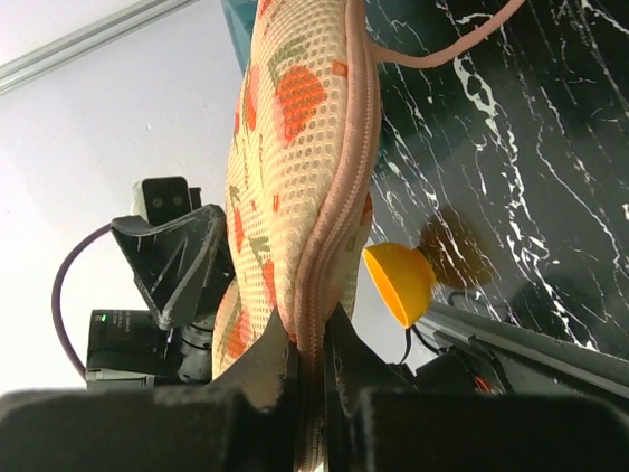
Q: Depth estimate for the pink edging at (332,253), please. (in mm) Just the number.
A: 99
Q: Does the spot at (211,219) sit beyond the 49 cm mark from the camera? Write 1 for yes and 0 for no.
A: 0
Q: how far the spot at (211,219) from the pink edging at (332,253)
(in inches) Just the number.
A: 6.2
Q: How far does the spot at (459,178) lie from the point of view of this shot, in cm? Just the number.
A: 33.5
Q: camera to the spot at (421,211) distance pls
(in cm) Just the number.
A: 46.1
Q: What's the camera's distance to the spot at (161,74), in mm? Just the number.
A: 847
